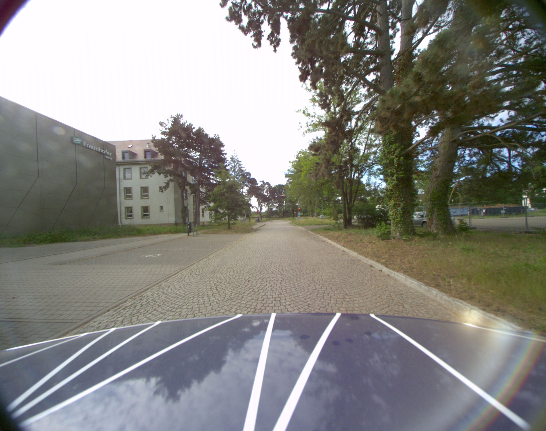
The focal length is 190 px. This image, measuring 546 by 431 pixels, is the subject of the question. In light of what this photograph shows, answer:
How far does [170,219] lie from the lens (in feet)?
110

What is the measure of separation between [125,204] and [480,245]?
4310 cm

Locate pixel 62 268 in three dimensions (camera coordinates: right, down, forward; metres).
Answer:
(-7.95, 1.90, 7.21)

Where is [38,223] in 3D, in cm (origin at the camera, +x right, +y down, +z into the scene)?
(-1779, 43, 1448)

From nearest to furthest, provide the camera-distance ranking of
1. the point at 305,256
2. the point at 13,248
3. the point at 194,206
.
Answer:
1. the point at 305,256
2. the point at 13,248
3. the point at 194,206

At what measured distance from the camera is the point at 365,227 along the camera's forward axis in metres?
17.6

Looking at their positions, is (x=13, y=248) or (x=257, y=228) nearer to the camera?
(x=13, y=248)

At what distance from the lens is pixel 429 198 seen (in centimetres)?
894

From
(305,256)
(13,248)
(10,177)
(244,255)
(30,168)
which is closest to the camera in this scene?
(305,256)

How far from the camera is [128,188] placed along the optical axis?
35.2m

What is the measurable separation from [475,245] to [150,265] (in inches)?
488

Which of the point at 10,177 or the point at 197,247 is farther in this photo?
the point at 10,177

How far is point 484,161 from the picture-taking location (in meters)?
10.5

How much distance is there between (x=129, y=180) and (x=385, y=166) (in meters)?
39.7

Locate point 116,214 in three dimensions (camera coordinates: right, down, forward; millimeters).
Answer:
(-17678, -301, 21461)

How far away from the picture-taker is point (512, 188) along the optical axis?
467 inches

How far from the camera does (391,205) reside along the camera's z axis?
26.3 ft

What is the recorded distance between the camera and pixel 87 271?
6.67 m

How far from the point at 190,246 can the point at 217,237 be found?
17.9ft

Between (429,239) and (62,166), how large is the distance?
85.8ft

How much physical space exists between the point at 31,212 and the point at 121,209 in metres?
21.6

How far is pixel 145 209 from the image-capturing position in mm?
39585
